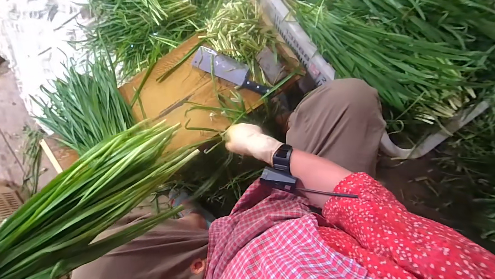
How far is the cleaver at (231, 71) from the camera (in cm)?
64.6
